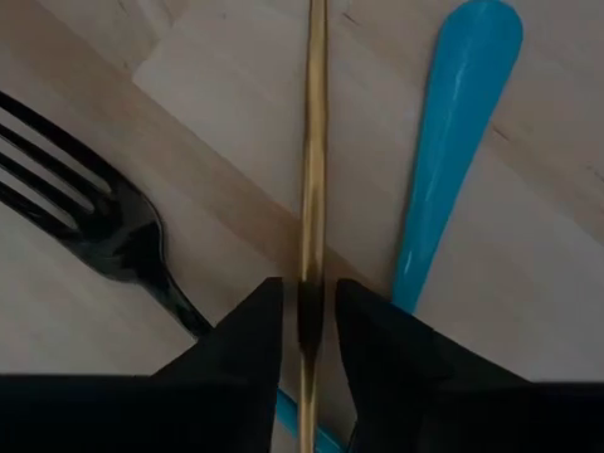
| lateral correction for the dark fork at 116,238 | left |
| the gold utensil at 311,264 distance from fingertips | 16 millimeters |
